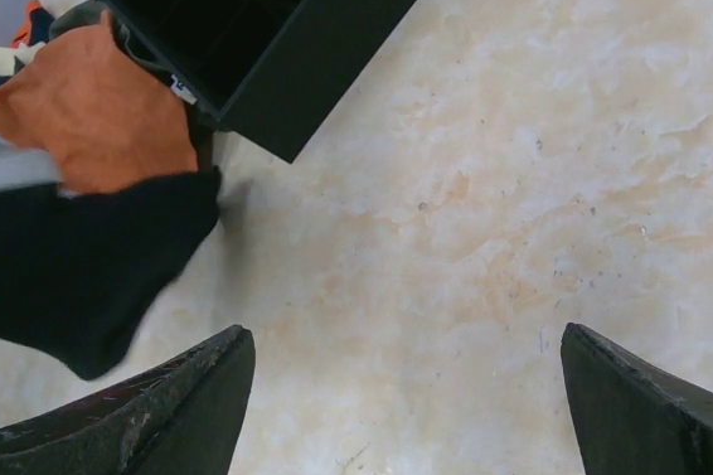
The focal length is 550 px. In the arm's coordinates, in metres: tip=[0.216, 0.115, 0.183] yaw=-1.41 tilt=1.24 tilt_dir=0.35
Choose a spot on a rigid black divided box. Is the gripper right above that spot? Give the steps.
Rigid black divided box: at (275, 54)
Where the gripper would land: (560, 388)
Gap right in the picture ≈ -0.155 m
Gap up in the picture ≈ 0.218 m
Picture right, in the arm's axes = (cos(yaw), sin(yaw)) = (cos(-1.41), sin(-1.41)) = (0.160, -0.987)
Picture up, in the arm's axes = (-sin(yaw), cos(yaw)) = (0.987, 0.160)
Move = gap right × picture right + gap up × picture up = -0.155 × (0.160, -0.987) + 0.218 × (0.987, 0.160) = (0.190, 0.188) m
Goal = tip + move = (0.216, 0.115) + (0.190, 0.188) = (0.406, 0.303) m
Distance to move = √(0.190² + 0.188²) = 0.267 m
Lined up (within 0.02 m)? 0.267 ≥ 0.02, so no
